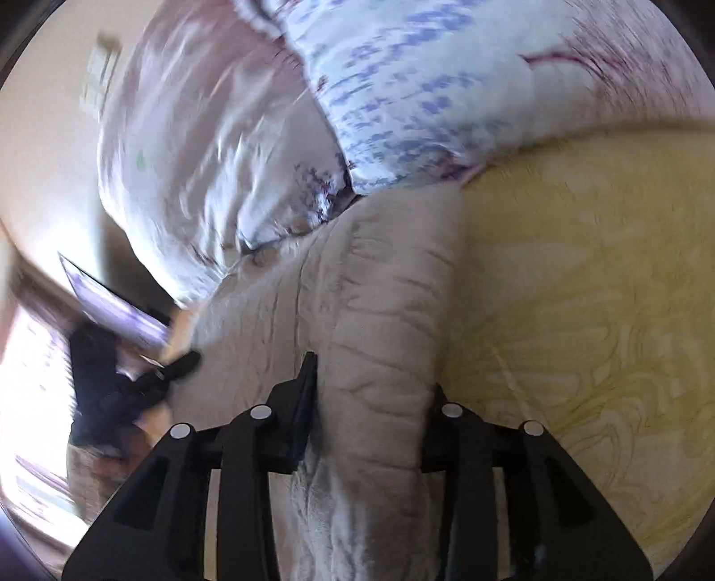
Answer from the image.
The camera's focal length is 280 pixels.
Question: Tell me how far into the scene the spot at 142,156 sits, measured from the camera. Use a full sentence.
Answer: In this image, the depth of the spot at 142,156 is roughly 0.215 m.

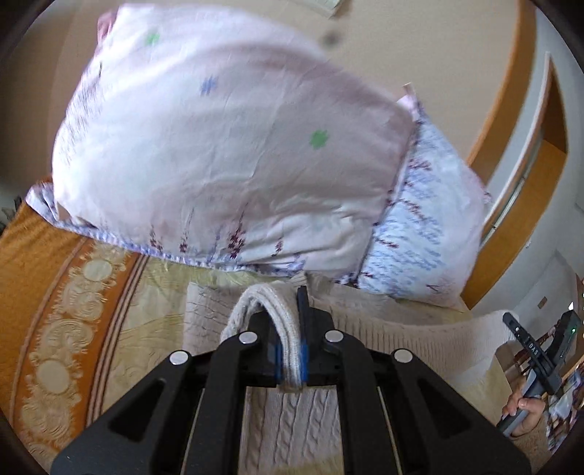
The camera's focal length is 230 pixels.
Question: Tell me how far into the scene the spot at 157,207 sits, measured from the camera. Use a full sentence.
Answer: In this image, the depth of the spot at 157,207 is roughly 0.206 m.

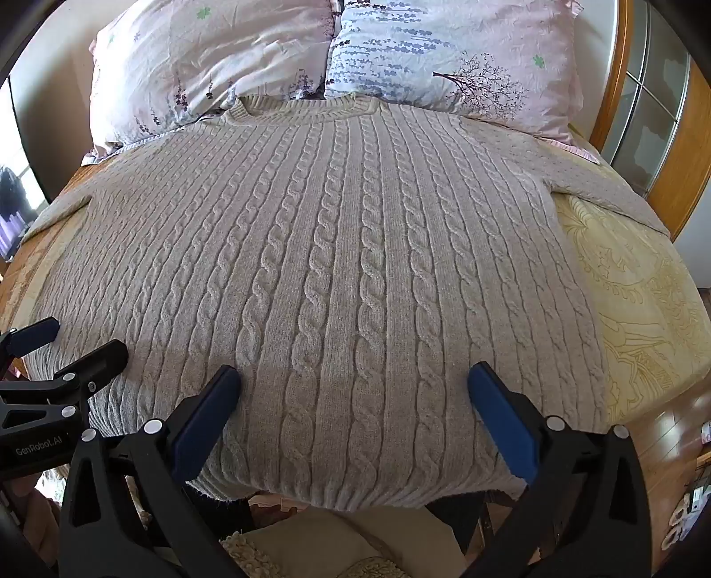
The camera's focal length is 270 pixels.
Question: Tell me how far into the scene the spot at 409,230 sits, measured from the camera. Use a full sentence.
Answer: In this image, the depth of the spot at 409,230 is roughly 0.156 m.

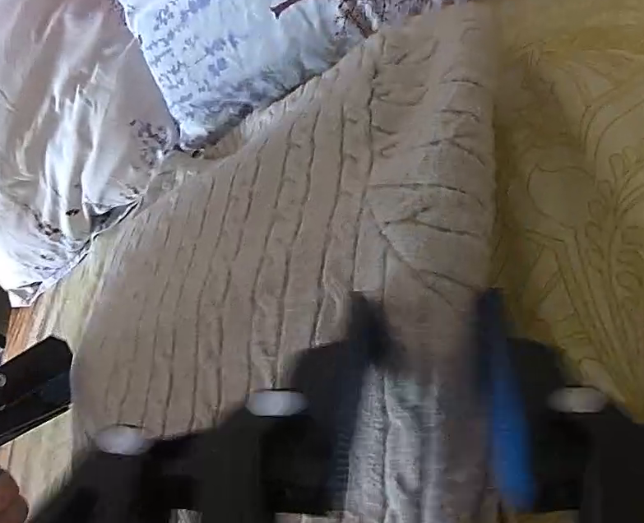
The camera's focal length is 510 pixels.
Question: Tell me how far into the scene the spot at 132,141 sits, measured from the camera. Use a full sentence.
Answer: In this image, the depth of the spot at 132,141 is roughly 0.398 m.

